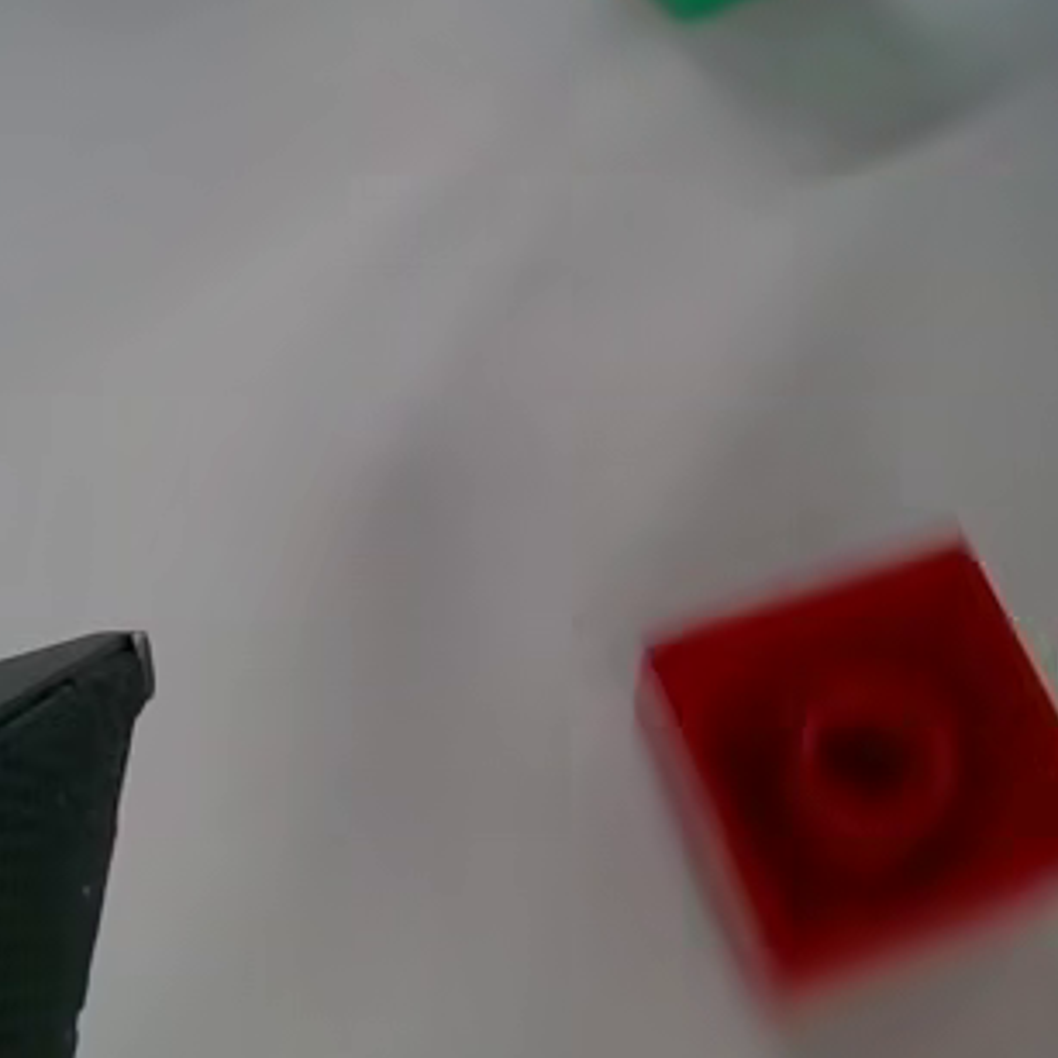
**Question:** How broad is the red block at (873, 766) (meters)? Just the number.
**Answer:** 0.036

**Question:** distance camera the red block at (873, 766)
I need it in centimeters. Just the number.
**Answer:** 12.3

